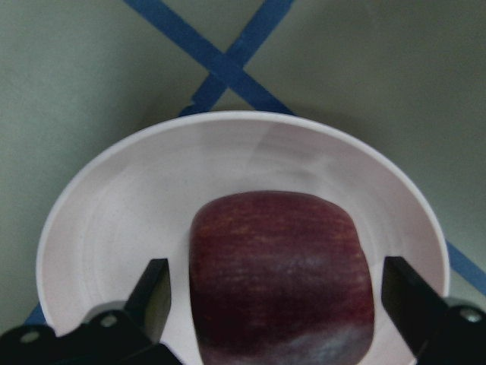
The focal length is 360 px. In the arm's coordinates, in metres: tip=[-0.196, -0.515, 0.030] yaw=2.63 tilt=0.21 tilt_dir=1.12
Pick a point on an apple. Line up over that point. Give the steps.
Apple: pixel (281, 280)
Going straight down, the gripper lands at: (274, 267)
Error right in the image ≈ 0.000 m
Error up in the image ≈ 0.023 m (measured parallel to the ground, though from here the point appears below the landing spot)
Image right, in the arm's axes = (cos(yaw), sin(yaw)) = (cos(2.63), sin(2.63)) = (-0.872, 0.490)
Image up, in the arm's axes = (-sin(yaw), cos(yaw)) = (-0.490, -0.872)
Move = error right × image right + error up × image up = 0.000 × (-0.872, 0.490) + 0.023 × (-0.490, -0.872) = (-0.011, -0.020) m
New position = tip + move = (-0.196, -0.515) + (-0.011, -0.020) = (-0.207, -0.535) m
Length of the move = √((-0.011)² + (-0.020)²) = 0.023 m
Lined up before the move (within 0.02 m)? 0.023 ≥ 0.02, so no
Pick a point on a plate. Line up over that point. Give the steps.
Plate: pixel (124, 214)
Going straight down, the gripper lands at: (274, 267)
Error right in the image ≈ -0.074 m
Error up in the image ≈ 0.013 m
Image right, in the arm's axes = (cos(yaw), sin(yaw)) = (cos(2.63), sin(2.63)) = (-0.872, 0.490)
Image up, in the arm's axes = (-sin(yaw), cos(yaw)) = (-0.490, -0.872)
Move = error right × image right + error up × image up = -0.074 × (-0.872, 0.490) + 0.013 × (-0.490, -0.872) = (0.058, -0.048) m
New position = tip + move = (-0.196, -0.515) + (0.058, -0.048) = (-0.138, -0.563) m
Length of the move = √(0.058² + (-0.048)²) = 0.075 m
Lined up before the move (within 0.02 m)? 0.075 ≥ 0.02, so no
